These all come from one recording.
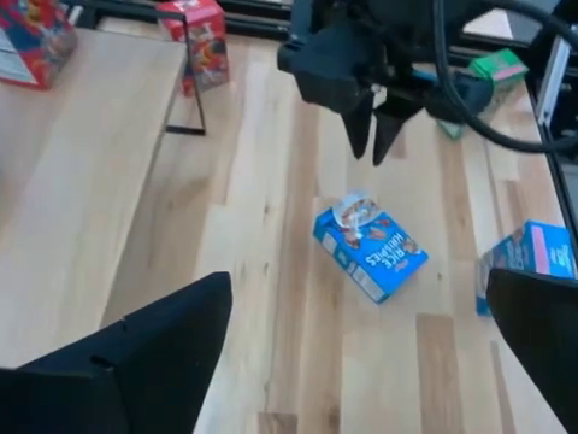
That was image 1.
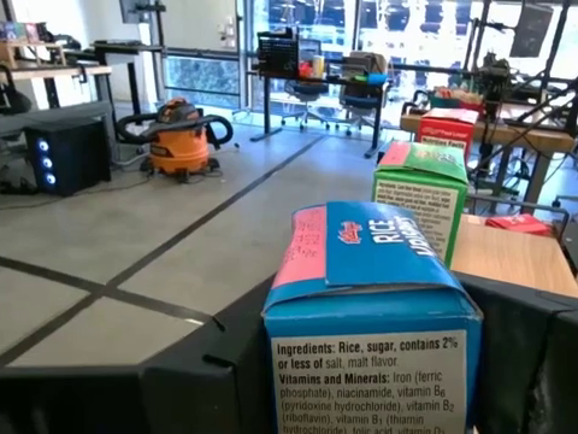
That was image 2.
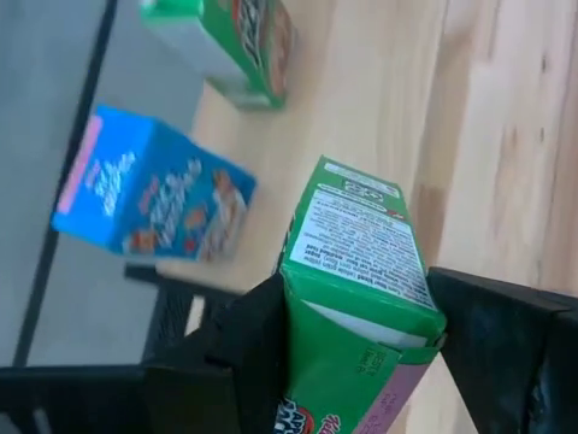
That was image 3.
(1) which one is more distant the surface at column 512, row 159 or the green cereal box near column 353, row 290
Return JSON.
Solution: {"result": "surface at column 512, row 159"}
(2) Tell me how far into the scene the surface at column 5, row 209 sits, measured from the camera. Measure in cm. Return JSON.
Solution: {"result_cm": 199.1}
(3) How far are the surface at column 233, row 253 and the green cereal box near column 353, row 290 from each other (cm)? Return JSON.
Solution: {"result_cm": 23.9}
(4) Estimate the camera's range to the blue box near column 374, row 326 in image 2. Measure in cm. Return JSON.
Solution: {"result_cm": 7.0}
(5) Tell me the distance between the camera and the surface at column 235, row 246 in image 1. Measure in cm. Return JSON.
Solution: {"result_cm": 48.1}
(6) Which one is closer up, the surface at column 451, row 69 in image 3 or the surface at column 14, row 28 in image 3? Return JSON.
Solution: {"result": "surface at column 451, row 69 in image 3"}
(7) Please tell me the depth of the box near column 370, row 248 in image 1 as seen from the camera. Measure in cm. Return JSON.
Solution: {"result_cm": 44.4}
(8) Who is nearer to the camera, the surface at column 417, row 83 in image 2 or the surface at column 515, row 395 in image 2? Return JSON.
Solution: {"result": "surface at column 515, row 395 in image 2"}
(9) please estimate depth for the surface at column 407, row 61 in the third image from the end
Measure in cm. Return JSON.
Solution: {"result_cm": 28.6}
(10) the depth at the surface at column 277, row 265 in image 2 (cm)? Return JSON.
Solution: {"result_cm": 221.6}
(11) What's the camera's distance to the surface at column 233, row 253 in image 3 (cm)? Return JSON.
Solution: {"result_cm": 31.8}
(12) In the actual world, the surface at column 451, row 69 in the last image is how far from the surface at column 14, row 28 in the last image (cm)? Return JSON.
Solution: {"result_cm": 253.3}
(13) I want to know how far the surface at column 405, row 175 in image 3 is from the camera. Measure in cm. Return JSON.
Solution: {"result_cm": 28.1}
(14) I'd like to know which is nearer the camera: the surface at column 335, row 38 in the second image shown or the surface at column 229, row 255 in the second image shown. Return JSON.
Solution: {"result": "surface at column 229, row 255 in the second image shown"}
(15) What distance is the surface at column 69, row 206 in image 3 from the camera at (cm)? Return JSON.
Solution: {"result_cm": 22.1}
